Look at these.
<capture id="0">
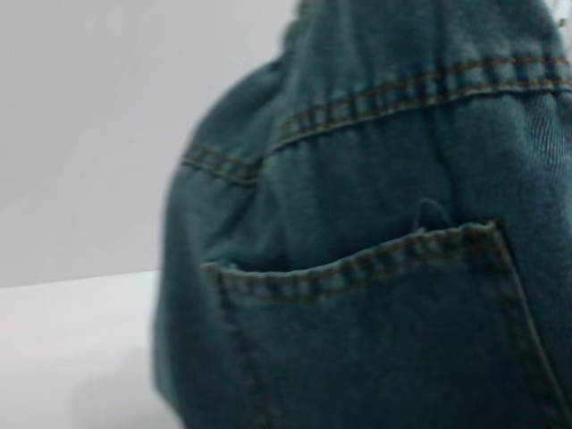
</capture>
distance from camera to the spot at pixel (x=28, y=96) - 378 millimeters
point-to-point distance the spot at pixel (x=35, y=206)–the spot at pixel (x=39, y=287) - 62 millimeters
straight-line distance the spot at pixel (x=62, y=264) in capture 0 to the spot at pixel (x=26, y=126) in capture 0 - 112 millimeters
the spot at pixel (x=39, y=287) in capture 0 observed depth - 415 millimeters
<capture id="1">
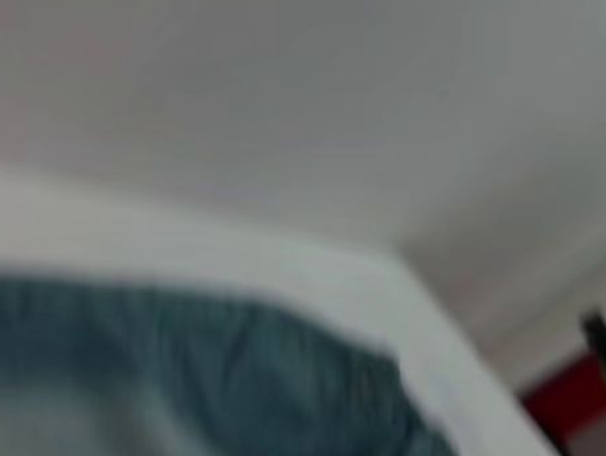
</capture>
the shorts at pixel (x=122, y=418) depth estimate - 369 millimeters
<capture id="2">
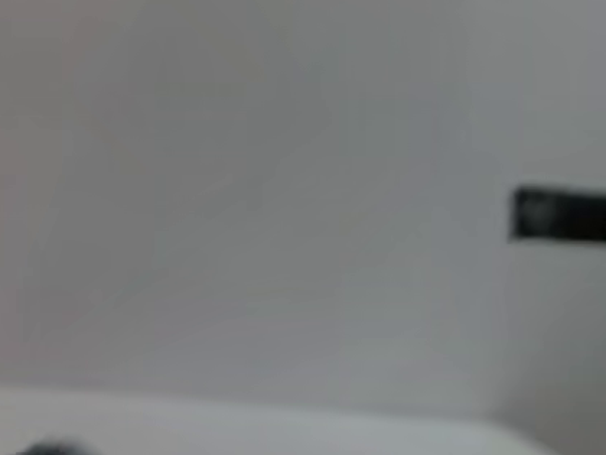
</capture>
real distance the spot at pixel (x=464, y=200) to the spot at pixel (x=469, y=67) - 92 millimeters
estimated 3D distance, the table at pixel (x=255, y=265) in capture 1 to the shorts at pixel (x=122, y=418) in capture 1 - 254 millimeters
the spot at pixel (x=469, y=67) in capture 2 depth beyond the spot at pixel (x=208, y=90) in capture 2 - 108 millimeters
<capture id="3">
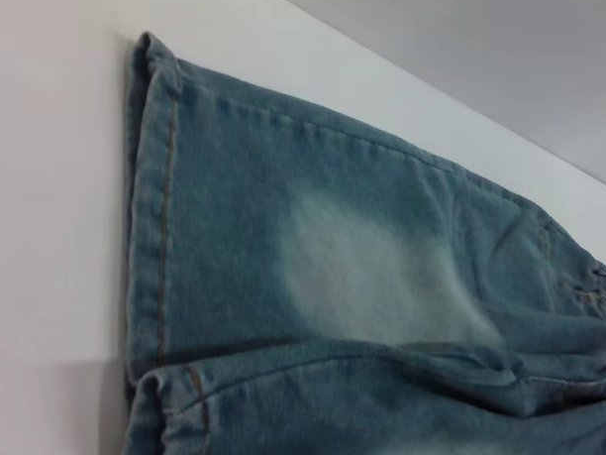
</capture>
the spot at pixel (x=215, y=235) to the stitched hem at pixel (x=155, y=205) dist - 29 millimeters
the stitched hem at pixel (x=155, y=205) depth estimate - 236 millimeters
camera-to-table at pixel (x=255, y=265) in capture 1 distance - 612 millimeters
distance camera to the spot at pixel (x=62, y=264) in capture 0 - 433 millimeters
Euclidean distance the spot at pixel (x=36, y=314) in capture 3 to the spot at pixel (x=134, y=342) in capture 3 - 33 millimeters
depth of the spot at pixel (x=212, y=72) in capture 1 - 481 millimeters
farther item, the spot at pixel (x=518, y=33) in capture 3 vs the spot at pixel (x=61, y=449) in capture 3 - The spot at pixel (x=518, y=33) in capture 3
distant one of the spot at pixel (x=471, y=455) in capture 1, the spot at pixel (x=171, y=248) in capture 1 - The spot at pixel (x=471, y=455) in capture 1
